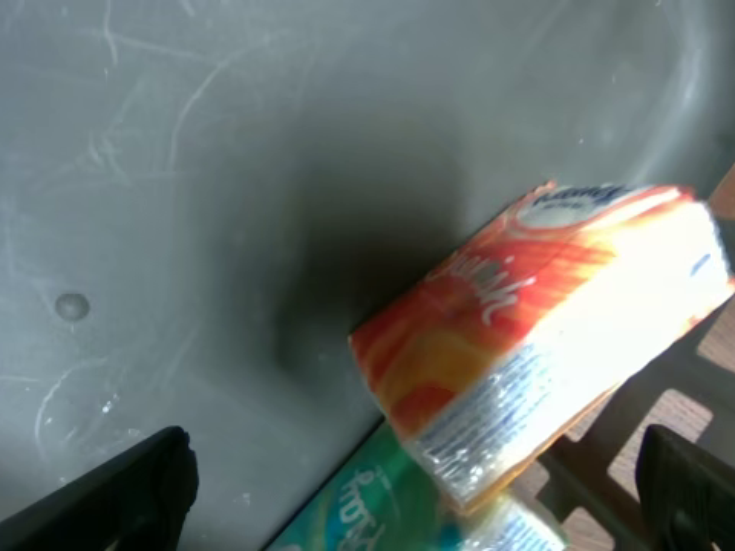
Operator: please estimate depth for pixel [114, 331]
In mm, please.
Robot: about 126 millimetres
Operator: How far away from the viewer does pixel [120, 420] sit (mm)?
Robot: about 132 millimetres
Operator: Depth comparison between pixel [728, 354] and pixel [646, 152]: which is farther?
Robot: pixel [646, 152]
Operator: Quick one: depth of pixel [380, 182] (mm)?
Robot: about 128 millimetres
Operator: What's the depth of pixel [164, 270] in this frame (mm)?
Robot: about 124 millimetres
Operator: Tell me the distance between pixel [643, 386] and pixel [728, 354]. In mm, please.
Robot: about 20 millimetres
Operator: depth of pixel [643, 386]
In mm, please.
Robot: about 116 millimetres
